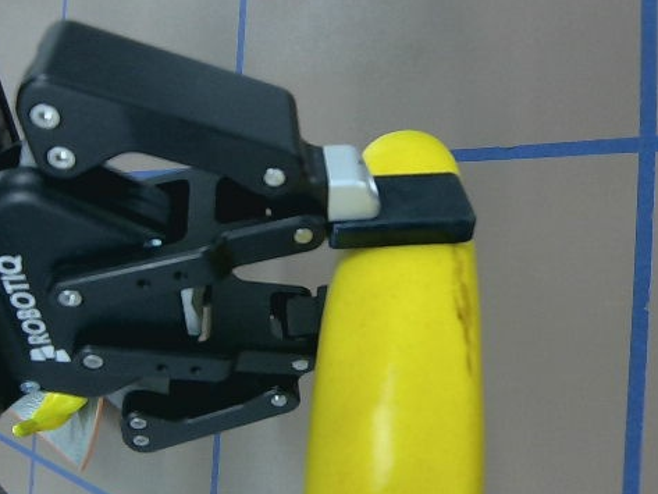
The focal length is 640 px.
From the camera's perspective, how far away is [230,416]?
0.213 meters

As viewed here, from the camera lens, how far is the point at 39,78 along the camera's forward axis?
133 millimetres

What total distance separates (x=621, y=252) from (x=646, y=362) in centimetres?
7.0

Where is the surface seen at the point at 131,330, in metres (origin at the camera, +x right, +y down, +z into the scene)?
(-0.057, 0.024, 0.185)

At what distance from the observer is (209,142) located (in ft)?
0.483

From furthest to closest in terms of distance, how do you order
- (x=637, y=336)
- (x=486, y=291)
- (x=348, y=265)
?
(x=486, y=291)
(x=637, y=336)
(x=348, y=265)

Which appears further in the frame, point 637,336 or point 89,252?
point 637,336

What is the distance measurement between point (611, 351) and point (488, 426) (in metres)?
0.106

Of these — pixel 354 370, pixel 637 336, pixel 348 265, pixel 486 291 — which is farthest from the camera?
pixel 486 291

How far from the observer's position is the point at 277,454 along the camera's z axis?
612 mm

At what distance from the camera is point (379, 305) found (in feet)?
0.521

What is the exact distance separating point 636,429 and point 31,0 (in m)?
1.018

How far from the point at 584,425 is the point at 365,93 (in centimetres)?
31.4

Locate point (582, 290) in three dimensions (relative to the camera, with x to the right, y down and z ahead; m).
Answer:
(0.170, 0.029, 0.434)

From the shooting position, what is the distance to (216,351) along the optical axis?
193 millimetres

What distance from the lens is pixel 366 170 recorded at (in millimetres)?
168

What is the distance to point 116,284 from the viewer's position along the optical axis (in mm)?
164

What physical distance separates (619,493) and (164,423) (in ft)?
1.077

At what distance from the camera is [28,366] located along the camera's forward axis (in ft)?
0.610

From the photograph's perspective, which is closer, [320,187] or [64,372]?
[320,187]

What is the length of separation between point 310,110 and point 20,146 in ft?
1.444

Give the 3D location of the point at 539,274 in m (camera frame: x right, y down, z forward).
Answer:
(0.147, 0.019, 0.453)

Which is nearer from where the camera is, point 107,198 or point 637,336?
point 107,198
